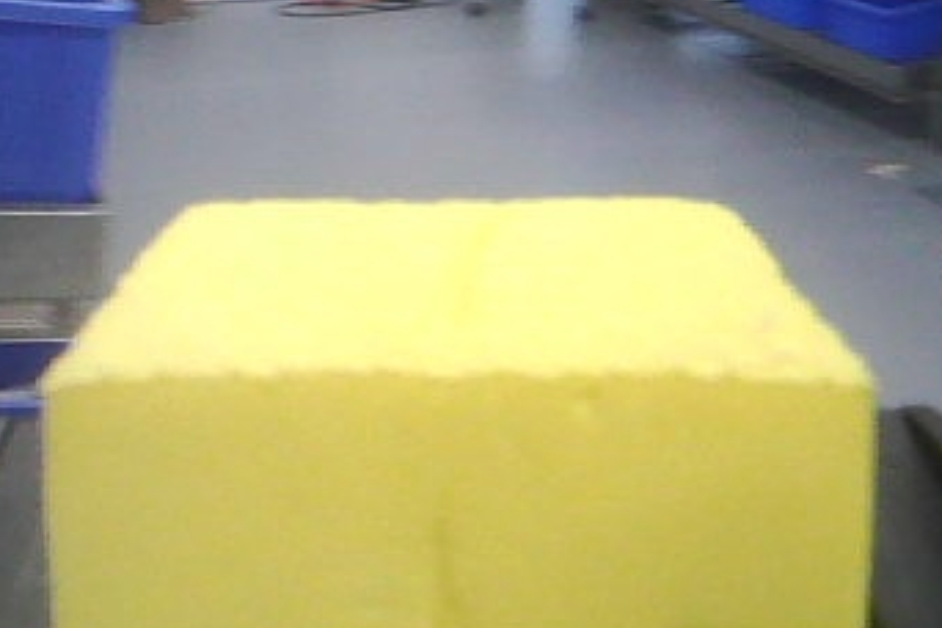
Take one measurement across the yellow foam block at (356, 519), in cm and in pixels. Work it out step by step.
Real size ≈ 4.8 cm
Edge pixels: (48, 519), (871, 519)
Size in pixels = 871 - 48 = 823 px
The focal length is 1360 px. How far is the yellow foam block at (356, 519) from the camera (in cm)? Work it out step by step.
Distance = focal length × real size / size in pixels = 1360 × 4.8 / 823 = 7.9 cm
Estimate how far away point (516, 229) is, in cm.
9.5
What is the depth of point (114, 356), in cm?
7.8
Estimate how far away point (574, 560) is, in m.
0.078
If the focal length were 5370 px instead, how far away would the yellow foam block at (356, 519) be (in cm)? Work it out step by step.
Distance = focal length × real size / size in pixels = 5370 × 4.8 / 823 = 31.3 cm
